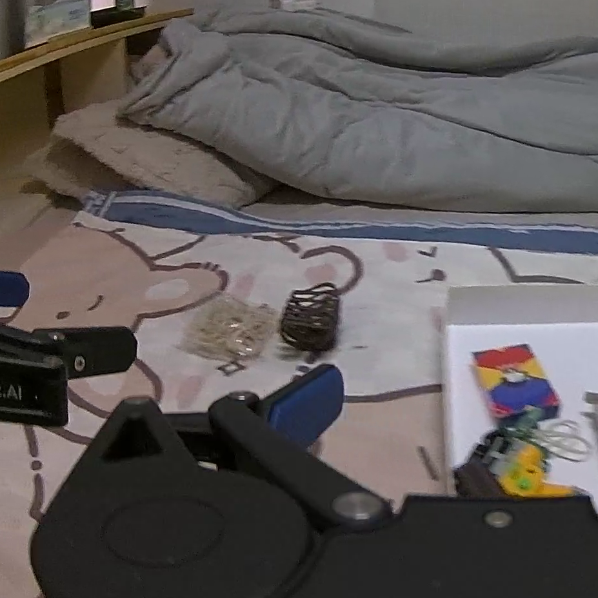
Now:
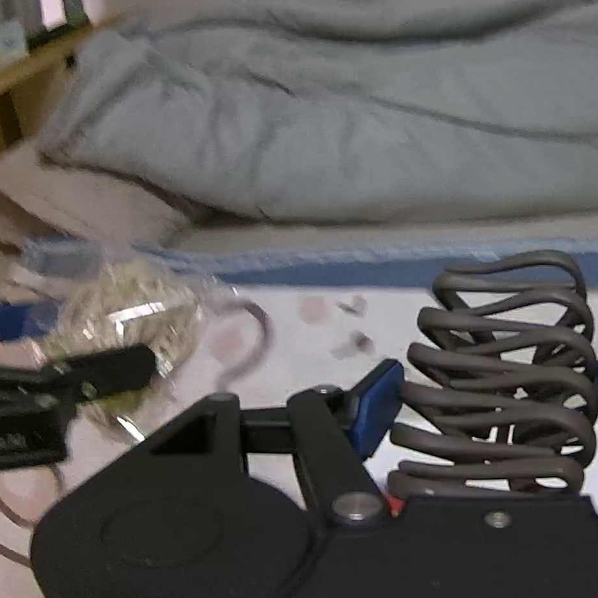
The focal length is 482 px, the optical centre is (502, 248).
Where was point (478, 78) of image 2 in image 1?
[508, 103]
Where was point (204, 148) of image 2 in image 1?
[284, 130]
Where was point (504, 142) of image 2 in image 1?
[528, 152]
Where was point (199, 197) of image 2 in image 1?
[270, 171]
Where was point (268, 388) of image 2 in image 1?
[366, 301]
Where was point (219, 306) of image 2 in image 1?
[309, 251]
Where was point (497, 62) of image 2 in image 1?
[521, 93]
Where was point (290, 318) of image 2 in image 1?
[377, 256]
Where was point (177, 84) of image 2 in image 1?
[251, 76]
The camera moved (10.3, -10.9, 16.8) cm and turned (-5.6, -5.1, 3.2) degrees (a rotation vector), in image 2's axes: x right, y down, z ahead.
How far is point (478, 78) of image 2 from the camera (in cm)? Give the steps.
Match in image 1: (508, 103)
Lens distortion: too large to triangulate
Depth ≈ 65.3 cm
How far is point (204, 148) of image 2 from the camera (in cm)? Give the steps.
Match in image 1: (284, 130)
Lens distortion: too large to triangulate
Depth ≈ 56.1 cm
